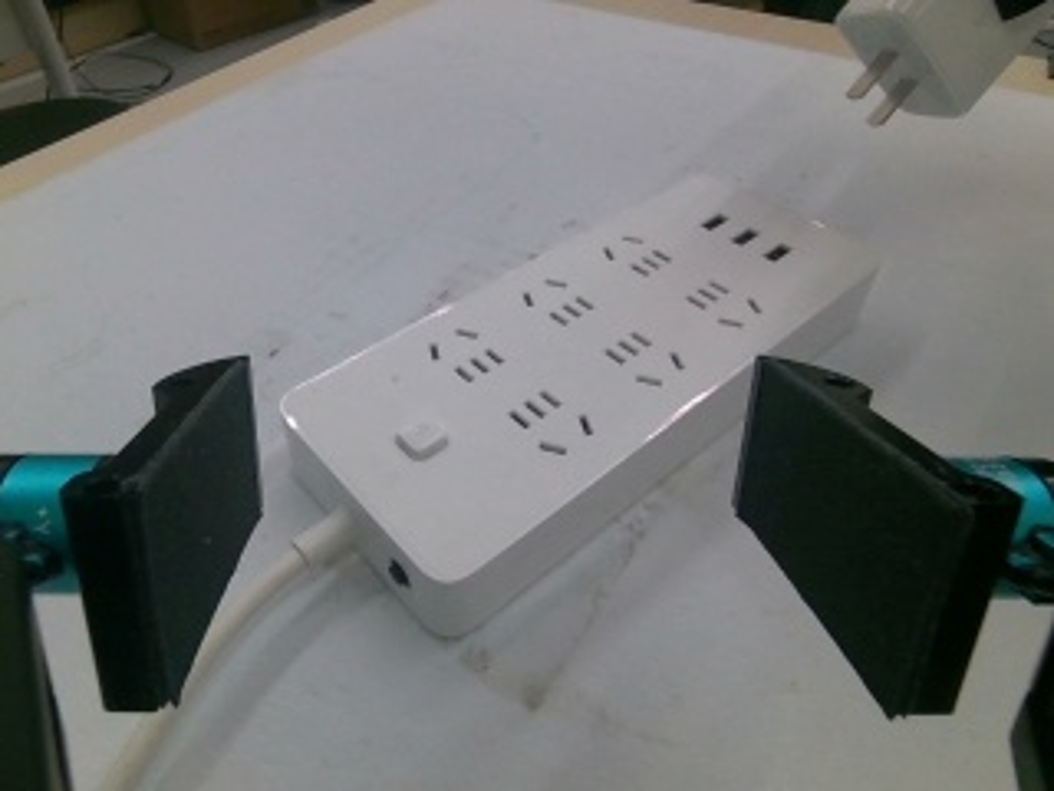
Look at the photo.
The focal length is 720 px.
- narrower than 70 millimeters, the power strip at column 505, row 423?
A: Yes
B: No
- B
